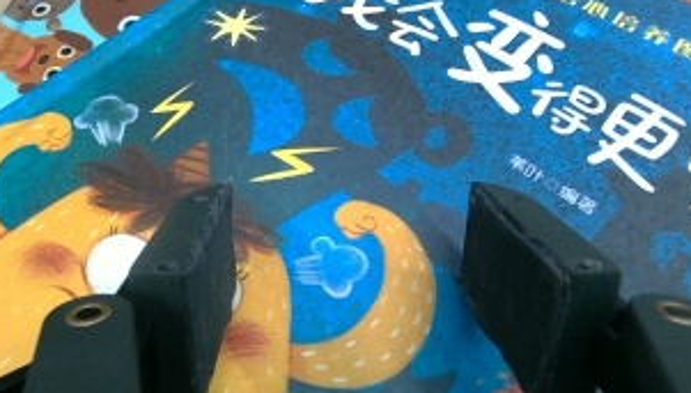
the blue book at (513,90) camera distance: 140 millimetres
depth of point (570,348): 69 millimetres
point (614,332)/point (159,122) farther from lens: point (159,122)
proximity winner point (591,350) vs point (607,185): point (591,350)
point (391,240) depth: 114 millimetres
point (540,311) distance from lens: 71 millimetres
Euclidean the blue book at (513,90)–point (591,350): 87 millimetres
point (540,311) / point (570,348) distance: 6 millimetres
